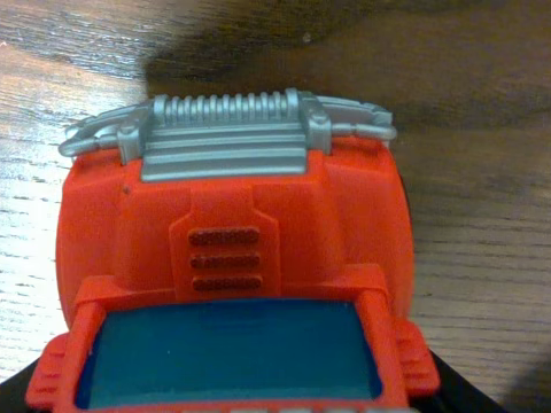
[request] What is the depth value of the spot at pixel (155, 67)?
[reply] Around 79 mm
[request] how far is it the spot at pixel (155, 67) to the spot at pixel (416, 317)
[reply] Around 99 mm
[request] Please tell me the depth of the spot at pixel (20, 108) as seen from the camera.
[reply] Around 81 mm
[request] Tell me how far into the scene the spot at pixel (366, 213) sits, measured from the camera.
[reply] Around 66 mm
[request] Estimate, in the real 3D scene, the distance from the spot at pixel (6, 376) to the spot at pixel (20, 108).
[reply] Around 96 mm
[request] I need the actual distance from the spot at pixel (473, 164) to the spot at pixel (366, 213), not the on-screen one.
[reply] Around 43 mm
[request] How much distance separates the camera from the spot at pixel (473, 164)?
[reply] Around 93 mm
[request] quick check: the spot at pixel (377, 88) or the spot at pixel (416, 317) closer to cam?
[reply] The spot at pixel (377, 88)
